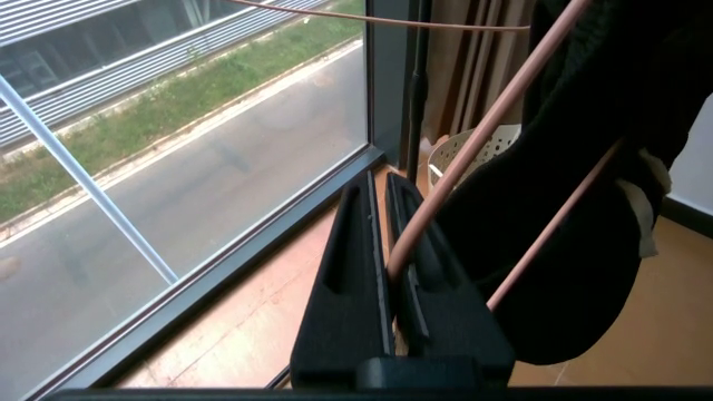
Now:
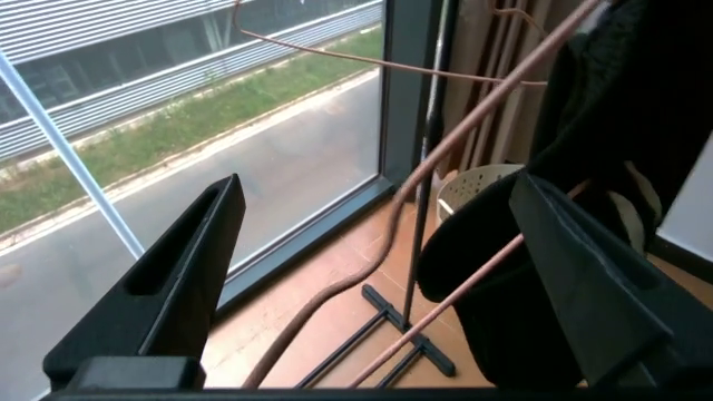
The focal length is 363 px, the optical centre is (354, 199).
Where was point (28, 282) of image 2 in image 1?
[28, 273]
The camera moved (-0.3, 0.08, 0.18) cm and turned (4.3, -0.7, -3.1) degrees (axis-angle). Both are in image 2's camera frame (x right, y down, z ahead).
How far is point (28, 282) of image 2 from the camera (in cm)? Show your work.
Same point in image 1: (28, 273)
Lens distortion: small
With the camera's turn undone = (28, 273) rotated by (-4.3, 0.7, 3.1) degrees = (26, 283)
Disparity in x = 26 − 28 = -2 px, too small to triangulate
Depth ≈ 75.4 cm
